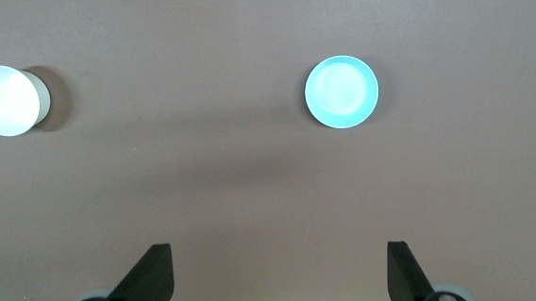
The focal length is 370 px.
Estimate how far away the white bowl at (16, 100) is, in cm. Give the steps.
True size ≈ 10.3 cm
Edges: (25, 71), (25, 132)
Size in the image = 132 - 71 = 61 px
Distance from the camera = focal length · true size / size in the image = 370 · 10.3 / 61 = 62.5 cm
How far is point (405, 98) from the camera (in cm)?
63.8
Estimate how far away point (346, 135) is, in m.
0.65
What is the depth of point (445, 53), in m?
0.62
